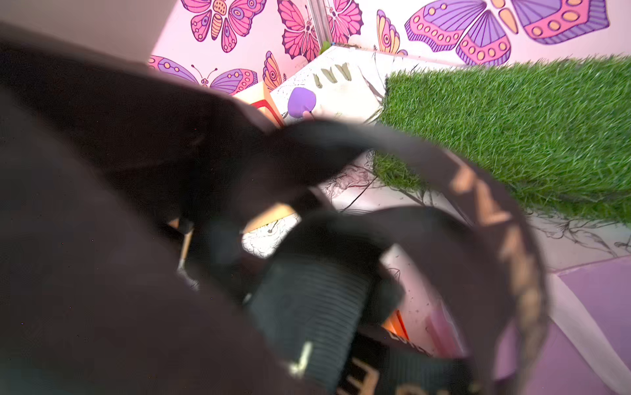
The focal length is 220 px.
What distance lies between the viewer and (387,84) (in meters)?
0.39

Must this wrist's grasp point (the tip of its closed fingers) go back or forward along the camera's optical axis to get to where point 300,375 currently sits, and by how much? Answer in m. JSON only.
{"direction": "back", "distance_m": 0.046}

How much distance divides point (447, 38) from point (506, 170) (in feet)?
1.12

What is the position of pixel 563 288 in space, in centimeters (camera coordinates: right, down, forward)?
(16.2, 5.6, 14.1)

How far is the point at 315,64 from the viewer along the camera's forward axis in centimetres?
63.8

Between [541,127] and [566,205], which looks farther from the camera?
[541,127]

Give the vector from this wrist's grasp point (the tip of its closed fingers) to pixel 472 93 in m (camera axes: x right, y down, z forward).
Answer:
(0.235, -0.184, 0.224)

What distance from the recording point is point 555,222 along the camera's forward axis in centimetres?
23.0

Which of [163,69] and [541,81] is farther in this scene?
[163,69]

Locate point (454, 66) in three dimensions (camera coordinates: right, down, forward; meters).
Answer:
(0.305, -0.248, 0.464)

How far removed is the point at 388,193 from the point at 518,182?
13.8cm

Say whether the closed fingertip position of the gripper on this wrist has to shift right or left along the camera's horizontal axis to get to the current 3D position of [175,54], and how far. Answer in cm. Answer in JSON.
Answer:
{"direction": "left", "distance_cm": 33.2}

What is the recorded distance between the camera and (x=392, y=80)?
39.1 centimetres

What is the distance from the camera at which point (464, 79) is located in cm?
33.6

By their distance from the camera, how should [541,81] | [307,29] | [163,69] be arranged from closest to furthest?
1. [541,81]
2. [163,69]
3. [307,29]

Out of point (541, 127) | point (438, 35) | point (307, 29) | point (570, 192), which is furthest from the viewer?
point (307, 29)

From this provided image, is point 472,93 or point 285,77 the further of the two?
point 285,77

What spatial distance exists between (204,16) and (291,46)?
250 millimetres

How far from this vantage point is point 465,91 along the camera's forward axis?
327 mm

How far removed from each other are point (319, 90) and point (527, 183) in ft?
1.39

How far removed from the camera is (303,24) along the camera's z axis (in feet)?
2.24

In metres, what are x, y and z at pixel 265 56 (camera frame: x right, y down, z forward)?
(-0.134, -0.383, 0.663)

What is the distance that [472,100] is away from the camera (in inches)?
12.30

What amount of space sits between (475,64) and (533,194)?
32.1 cm

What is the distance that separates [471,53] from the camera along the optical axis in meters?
0.43

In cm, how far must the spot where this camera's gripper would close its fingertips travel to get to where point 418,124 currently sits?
32.1
